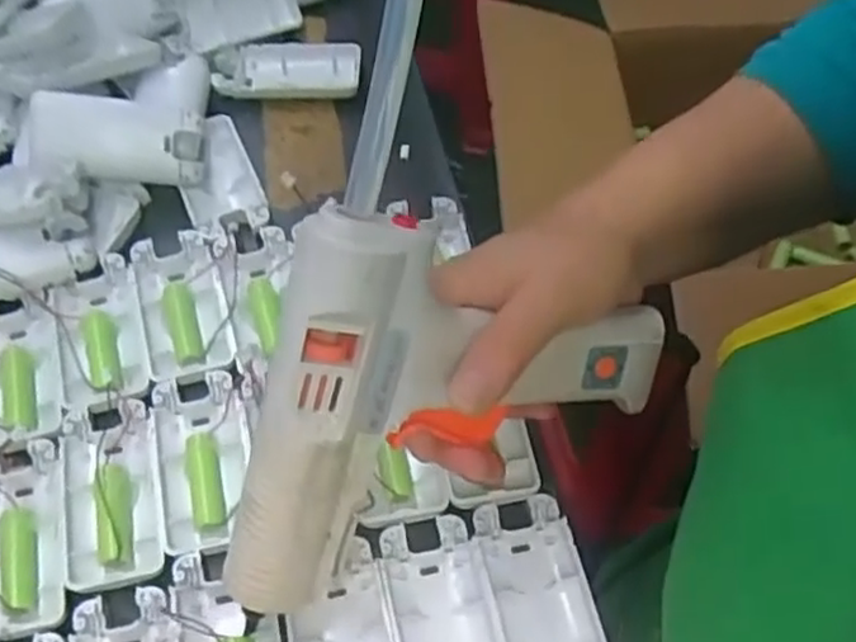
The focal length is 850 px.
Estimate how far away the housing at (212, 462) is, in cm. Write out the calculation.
Edges: (207, 373), (222, 550)
True size ≈ 8.9 cm
Size in the image = √((222 - 207)² + (550 - 373)²) = 178 px
Distance from the camera = focal length × true size / size in the image = 850 × 8.9 / 178 = 42.5 cm
